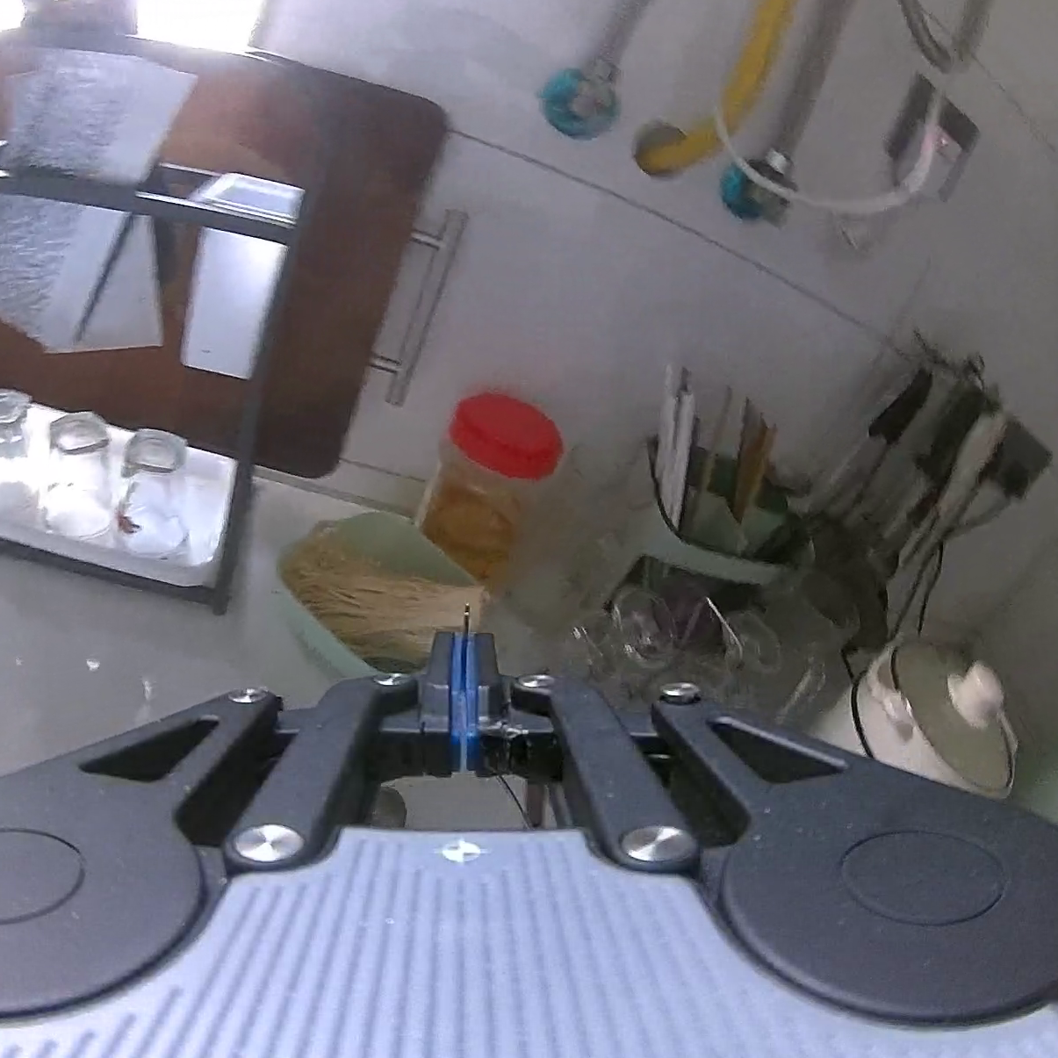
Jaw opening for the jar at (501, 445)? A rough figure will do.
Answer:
It measures about 8cm.
